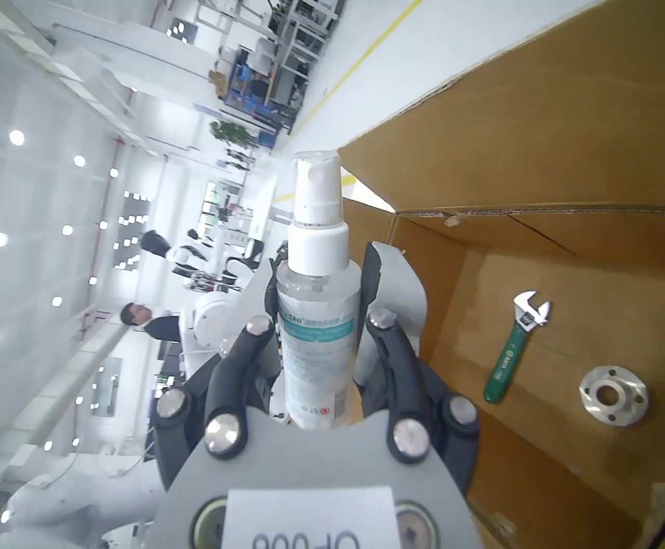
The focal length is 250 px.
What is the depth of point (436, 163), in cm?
20.2
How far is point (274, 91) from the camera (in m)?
4.62
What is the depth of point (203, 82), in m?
4.68
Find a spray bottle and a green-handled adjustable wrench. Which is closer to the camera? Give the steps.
Spray bottle: pixel (317, 283), depth ≈ 10.7 cm
Green-handled adjustable wrench: pixel (527, 317), depth ≈ 29.3 cm
Comparison: 10.7 < 29.3
Closer to the camera: spray bottle
